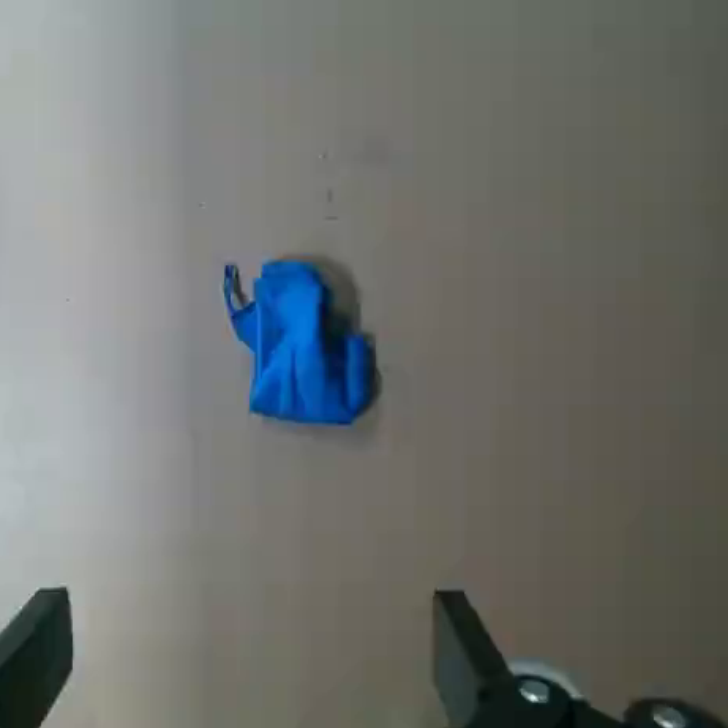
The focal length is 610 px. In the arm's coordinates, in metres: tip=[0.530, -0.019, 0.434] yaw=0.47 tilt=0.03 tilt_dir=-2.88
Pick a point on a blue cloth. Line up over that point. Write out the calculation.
Blue cloth: pixel (313, 367)
Going straight down, the gripper lands at: (296, 393)
Gap right in the picture ≈ 0.016 m
Gap up in the picture ≈ 0.024 m
Picture right, in the arm's axes = (cos(yaw), sin(yaw)) = (cos(0.47), sin(0.47)) = (0.892, 0.453)
Picture up, in the arm's axes = (-sin(yaw), cos(yaw)) = (-0.453, 0.892)
Move = gap right · picture right + gap up · picture up = 0.016 · (0.892, 0.453) + 0.024 · (-0.453, 0.892) = (0.003, 0.029) m
New position = tip + move = (0.530, -0.019) + (0.003, 0.029) = (0.533, 0.010) m
Length of the move = √(0.003² + 0.029²) = 0.029 m
Already lined up (within 0.02 m)? 0.029 ≥ 0.02, so no
